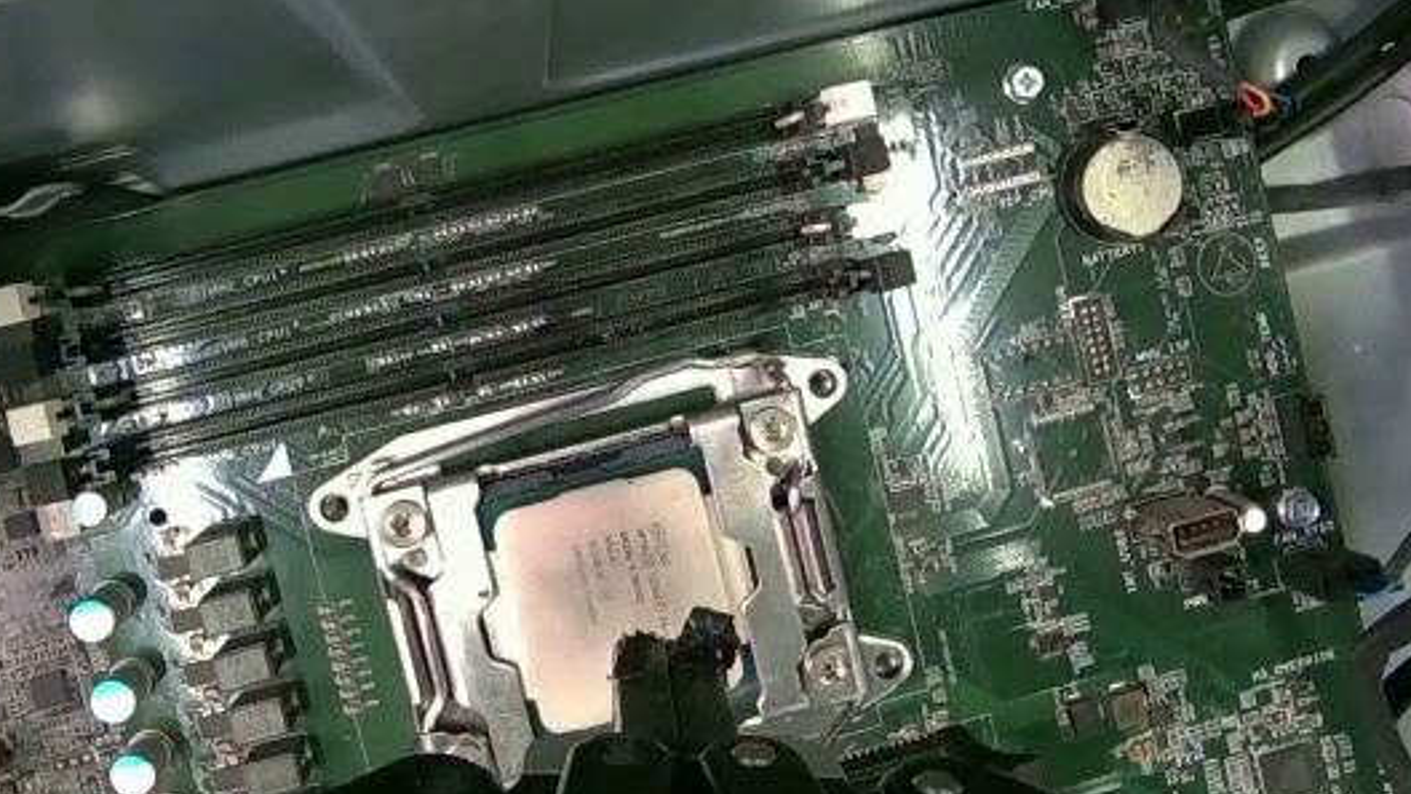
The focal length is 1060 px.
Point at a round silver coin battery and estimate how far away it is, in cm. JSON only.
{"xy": [1129, 180], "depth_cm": 20.2}
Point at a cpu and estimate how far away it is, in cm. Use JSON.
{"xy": [607, 560], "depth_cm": 19.4}
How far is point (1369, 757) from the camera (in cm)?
21.2
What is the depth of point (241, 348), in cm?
19.6
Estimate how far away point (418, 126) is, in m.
0.192
